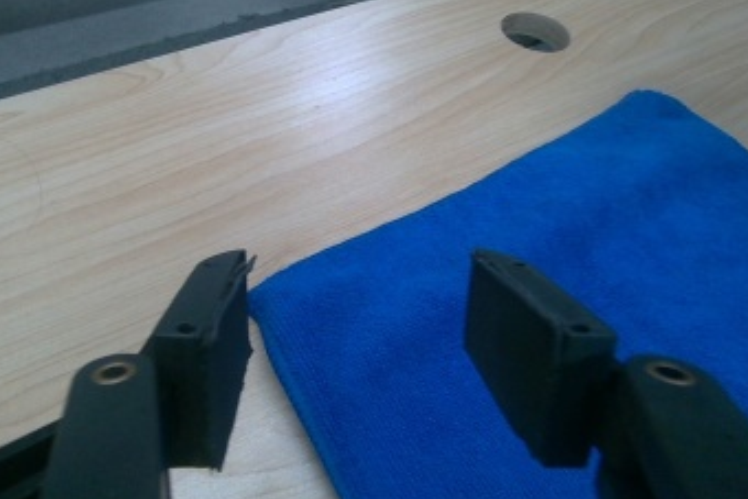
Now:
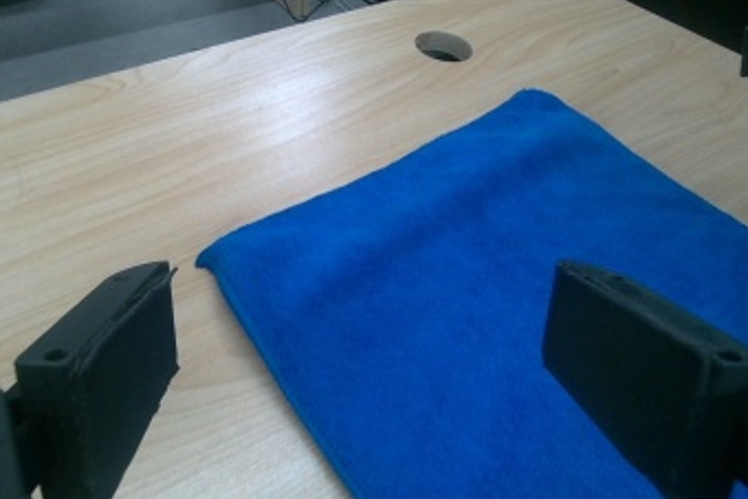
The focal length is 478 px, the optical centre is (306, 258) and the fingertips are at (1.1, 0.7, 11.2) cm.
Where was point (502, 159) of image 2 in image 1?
[612, 182]
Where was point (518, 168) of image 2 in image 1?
[633, 194]
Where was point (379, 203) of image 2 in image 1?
[459, 237]
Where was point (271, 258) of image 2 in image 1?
[328, 310]
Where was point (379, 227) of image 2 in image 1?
[460, 271]
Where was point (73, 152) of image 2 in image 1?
[101, 158]
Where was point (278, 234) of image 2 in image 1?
[337, 275]
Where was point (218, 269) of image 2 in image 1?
[265, 322]
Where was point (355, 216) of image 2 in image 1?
[430, 254]
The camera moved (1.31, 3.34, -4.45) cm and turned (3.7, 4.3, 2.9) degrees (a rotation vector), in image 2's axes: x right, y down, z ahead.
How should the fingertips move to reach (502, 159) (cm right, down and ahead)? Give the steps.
Same point in image 1: (612, 182)
Lens distortion: small
Without the rotation = (612, 182) rotated by (-3.7, -4.3, -2.9) degrees = (558, 202)
Disparity in x = 558 − 502 = 56 px
Pixels from centre = 558 − 306 = 252 px
Depth = (focal length × move right − pixels from centre × move ahead) ÷ disparity = (478 × 1.31 − 252 × (-4.45)) ÷ 56 = (626.18 − (-1121.4)) ÷ 56 = 1747.58 ÷ 56 = 31.2 cm
Right of the camera = (x − centre x) × depth ÷ focal length = (502 − 306) × 31.2 ÷ 478 = 12.8 cm
Down from the camera = (y − centre y) × depth ÷ focal length = (159 − 258) × 31.2 ÷ 478 = -6.5 cm
Offset = (right, down, depth) − fingertips = (12.8, -6.5, 31.2) − (1.1, 0.7, 11.2) = (11.7, -7.2, 20.0) cm
Between the fingers? no
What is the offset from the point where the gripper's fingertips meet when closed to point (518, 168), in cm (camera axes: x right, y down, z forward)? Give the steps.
Same point in image 1: (633, 194)
Lens distortion: small
Without the rotation = (633, 194) rotated by (-3.7, -4.3, -2.9) degrees = (578, 213)
Disparity in x = 578 − 518 = 60 px
Pixels from centre = 578 − 306 = 272 px
Depth = (focal length × move right − pixels from centre × move ahead) ÷ disparity = (478 × 1.31 − 272 × (-4.45)) ÷ 60 = (626.18 − (-1210.4)) ÷ 60 = 1836.58 ÷ 60 = 30.6 cm
Right of the camera = (x − centre x) × depth ÷ focal length = (518 − 306) × 30.6 ÷ 478 = 13.6 cm
Down from the camera = (y − centre y) × depth ÷ focal length = (168 − 258) × 30.6 ÷ 478 = -5.8 cm
Offset = (right, down, depth) − fingertips = (13.6, -5.8, 30.6) − (1.1, 0.7, 11.2) = (12.5, -6.5, 19.4) cm
Between the fingers? no
